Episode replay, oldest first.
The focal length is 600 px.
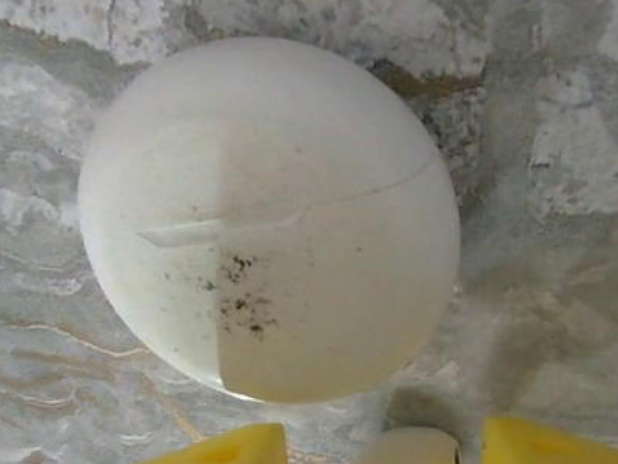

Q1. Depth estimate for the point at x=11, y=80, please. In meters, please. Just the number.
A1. 0.095

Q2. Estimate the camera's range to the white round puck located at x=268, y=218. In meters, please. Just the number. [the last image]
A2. 0.067

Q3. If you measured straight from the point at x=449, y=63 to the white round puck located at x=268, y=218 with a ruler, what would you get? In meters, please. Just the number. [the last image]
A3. 0.030

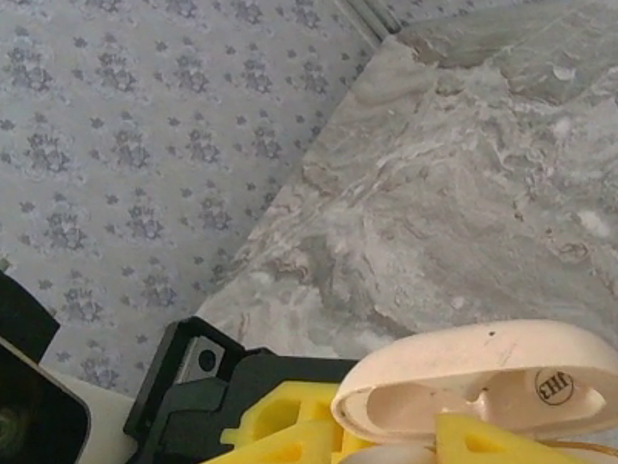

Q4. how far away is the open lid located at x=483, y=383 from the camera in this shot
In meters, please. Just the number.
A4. 0.096

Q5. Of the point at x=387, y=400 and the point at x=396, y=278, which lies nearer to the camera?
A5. point at x=387, y=400

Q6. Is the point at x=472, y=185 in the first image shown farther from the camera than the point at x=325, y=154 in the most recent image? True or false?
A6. False.

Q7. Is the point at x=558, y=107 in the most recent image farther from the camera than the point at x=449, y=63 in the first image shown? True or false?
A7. True.

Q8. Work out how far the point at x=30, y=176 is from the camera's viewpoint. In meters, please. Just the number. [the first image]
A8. 0.103

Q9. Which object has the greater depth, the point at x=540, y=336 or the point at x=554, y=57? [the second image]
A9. point at x=554, y=57

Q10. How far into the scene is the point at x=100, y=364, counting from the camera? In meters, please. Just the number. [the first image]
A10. 0.119

